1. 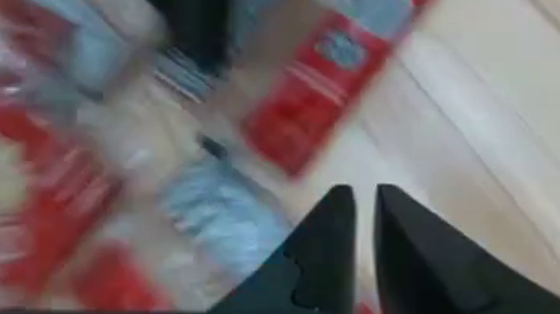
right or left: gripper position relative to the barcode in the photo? left
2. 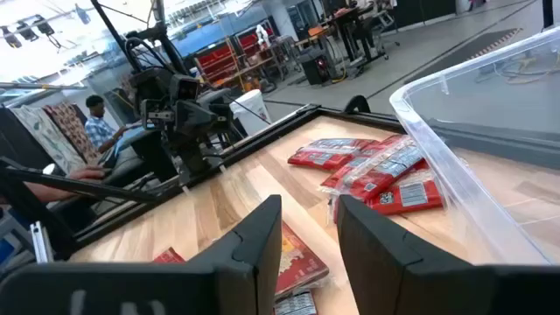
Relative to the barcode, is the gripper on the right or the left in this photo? left
